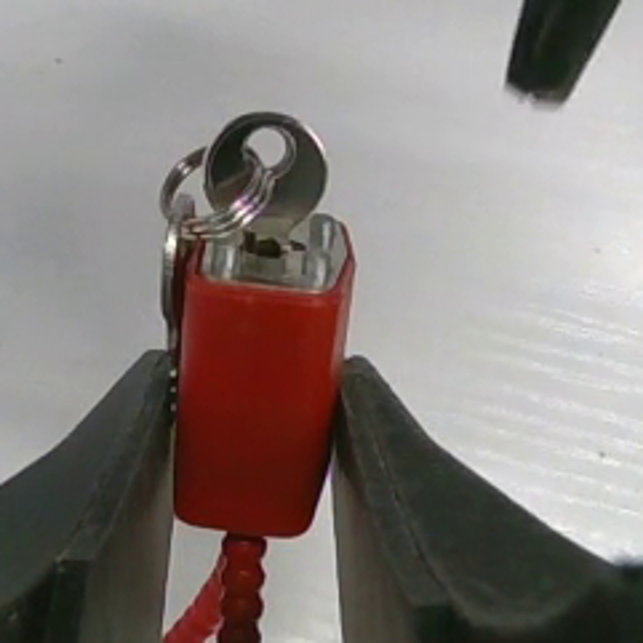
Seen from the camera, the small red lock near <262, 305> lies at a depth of 11 centimeters.
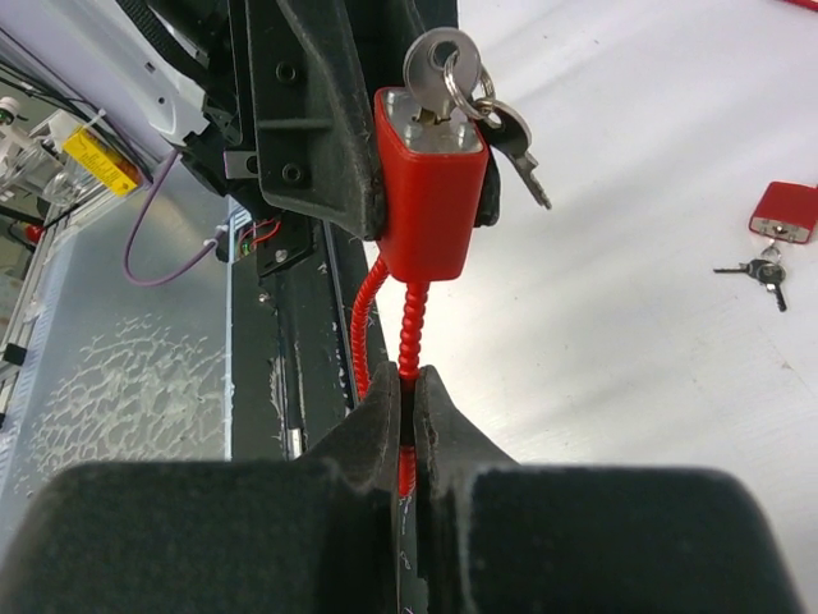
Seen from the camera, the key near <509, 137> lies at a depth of 10 centimeters.
